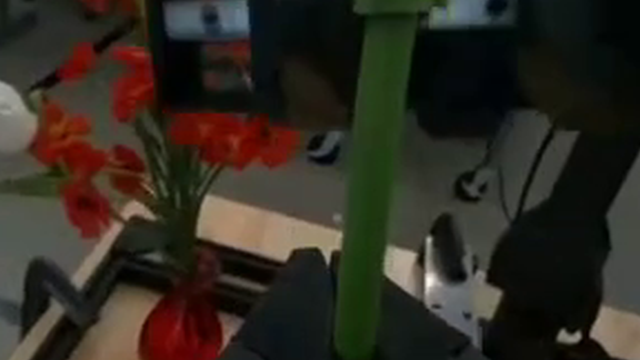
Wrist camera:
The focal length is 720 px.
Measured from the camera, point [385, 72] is seven centimetres away.
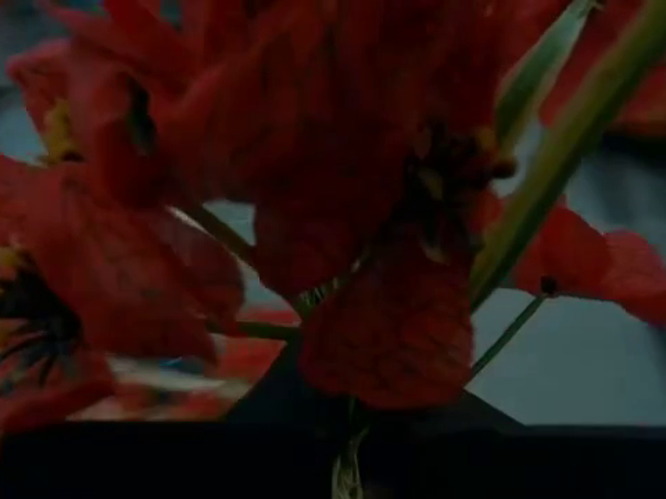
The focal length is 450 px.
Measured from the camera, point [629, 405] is one hundred thirty-eight centimetres away.
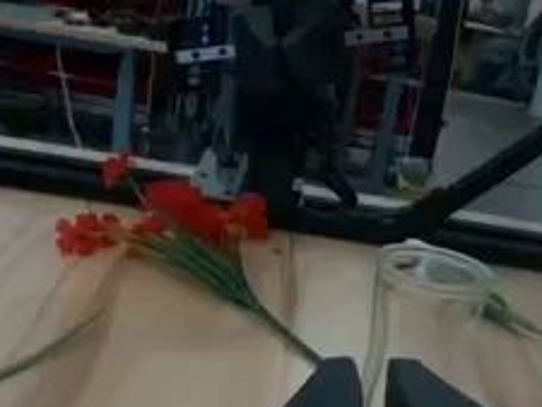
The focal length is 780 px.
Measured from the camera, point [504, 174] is seventy-five centimetres away.
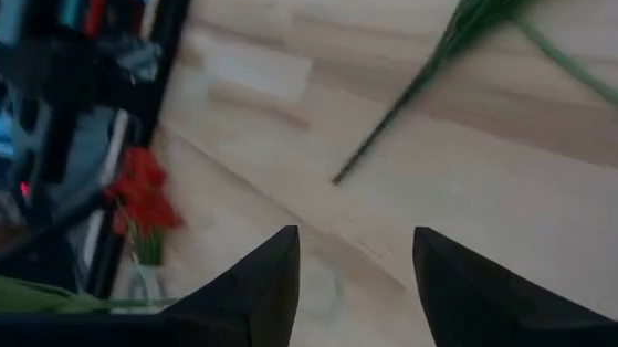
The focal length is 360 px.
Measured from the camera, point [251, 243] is thirty-six centimetres away.
